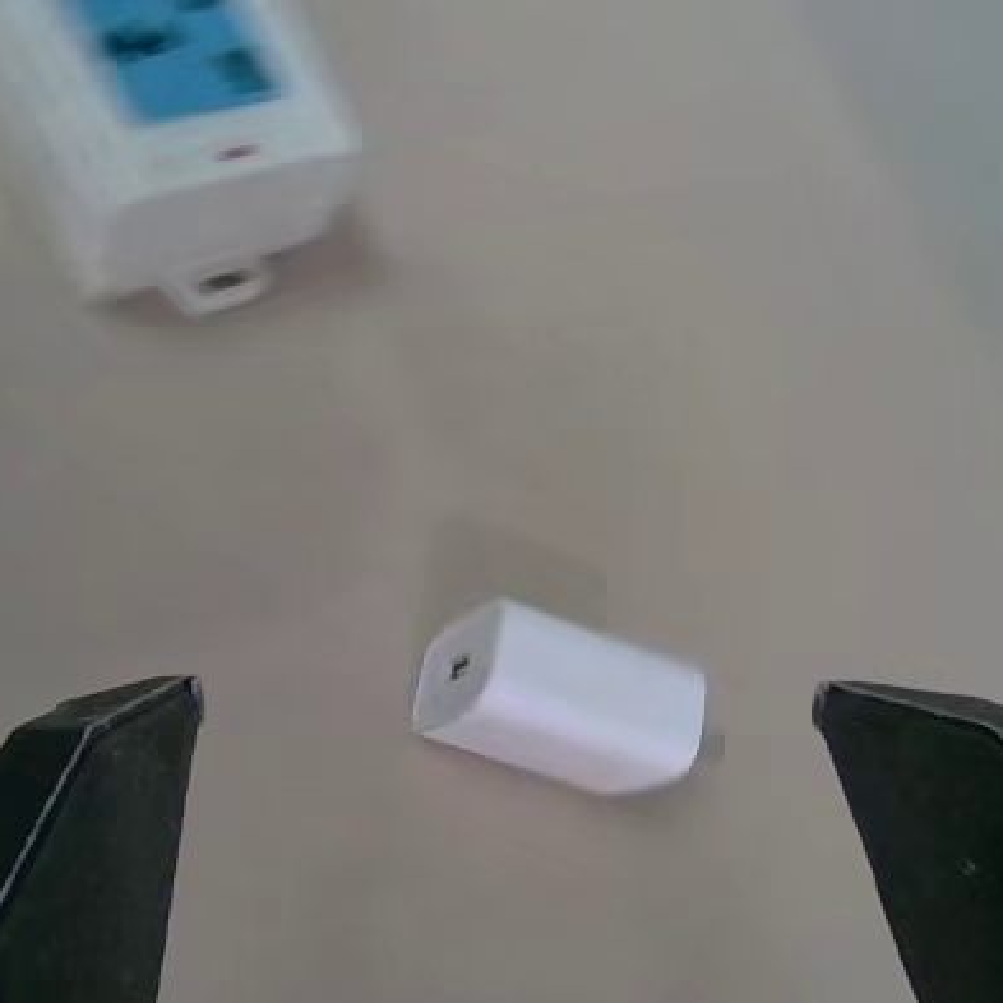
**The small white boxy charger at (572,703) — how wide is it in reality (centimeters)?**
3 cm

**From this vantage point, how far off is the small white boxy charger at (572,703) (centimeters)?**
19 cm

